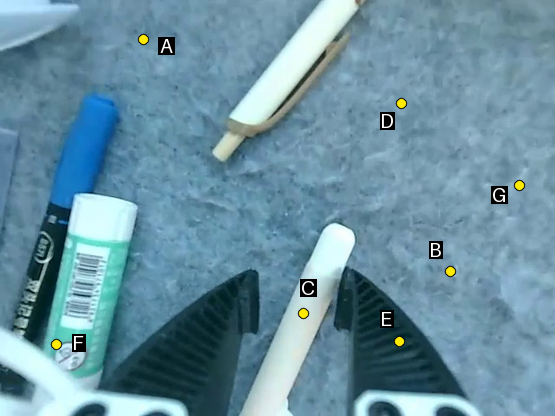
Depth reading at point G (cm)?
12.4 cm.
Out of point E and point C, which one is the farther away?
Point C.
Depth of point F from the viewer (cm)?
12.8 cm.
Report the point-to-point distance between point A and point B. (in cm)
13.4 cm.
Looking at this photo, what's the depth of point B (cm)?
12.7 cm.
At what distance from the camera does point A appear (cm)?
14.2 cm.
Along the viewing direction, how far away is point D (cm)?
12.9 cm.
